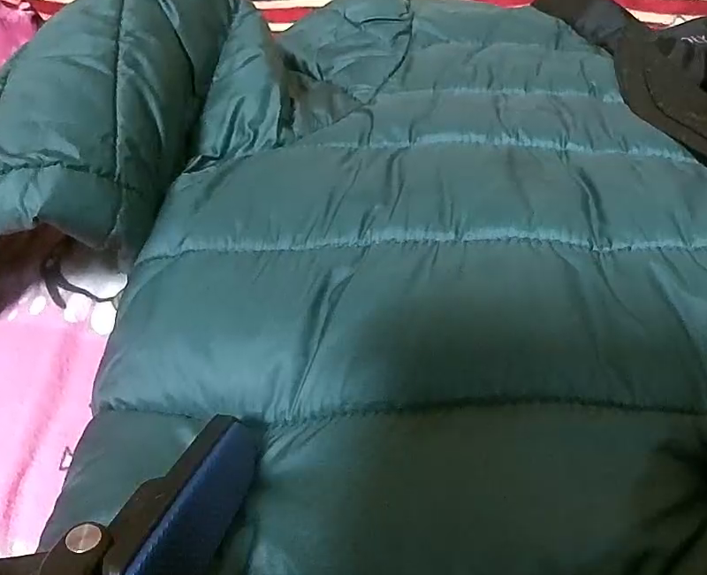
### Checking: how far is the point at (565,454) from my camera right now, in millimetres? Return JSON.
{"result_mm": 97}

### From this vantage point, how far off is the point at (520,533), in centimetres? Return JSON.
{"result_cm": 8.8}

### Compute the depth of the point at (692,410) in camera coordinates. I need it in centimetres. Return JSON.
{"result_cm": 9.8}

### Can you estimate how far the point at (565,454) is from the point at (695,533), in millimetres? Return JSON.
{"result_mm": 32}

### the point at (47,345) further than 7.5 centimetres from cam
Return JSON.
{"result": true}

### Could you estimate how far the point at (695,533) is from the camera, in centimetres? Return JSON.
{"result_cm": 8.2}

